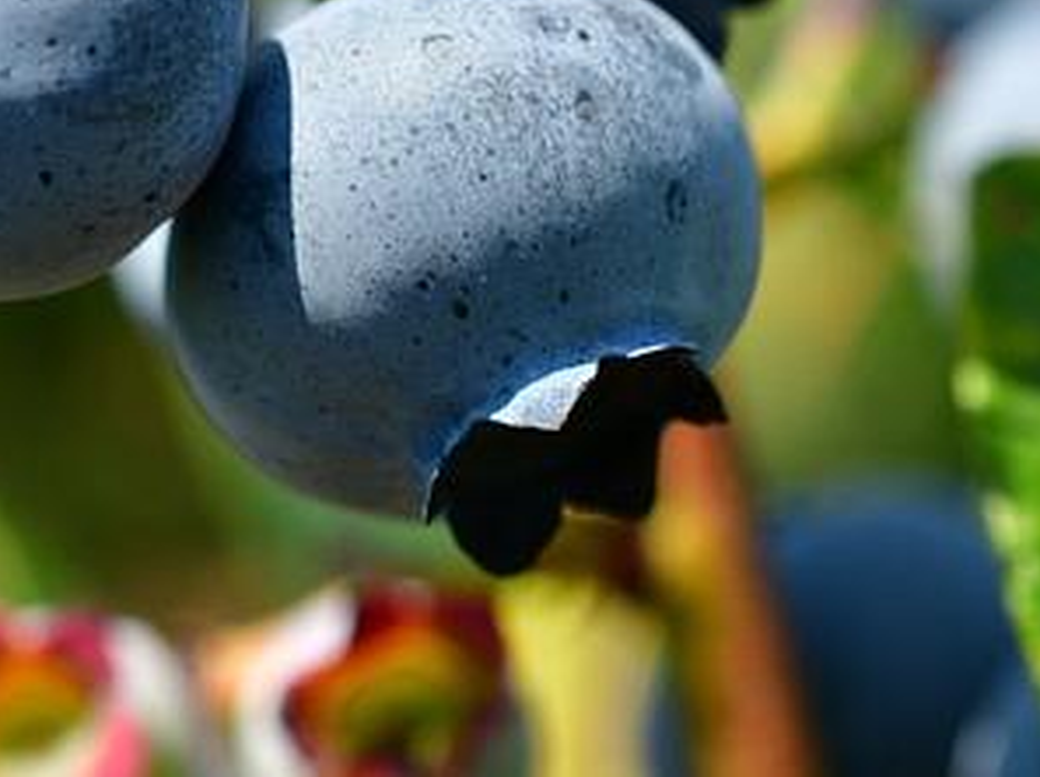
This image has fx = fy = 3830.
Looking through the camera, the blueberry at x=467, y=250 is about 9.4 cm away.
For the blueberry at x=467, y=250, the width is 1.5 cm.
